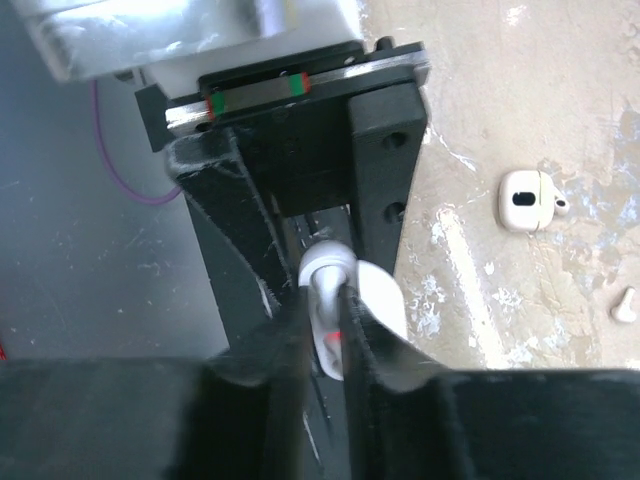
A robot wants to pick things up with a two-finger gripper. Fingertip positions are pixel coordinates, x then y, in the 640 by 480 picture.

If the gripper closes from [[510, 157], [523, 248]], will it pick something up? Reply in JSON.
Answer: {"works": true}

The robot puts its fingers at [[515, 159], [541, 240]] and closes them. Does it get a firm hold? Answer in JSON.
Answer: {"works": true}

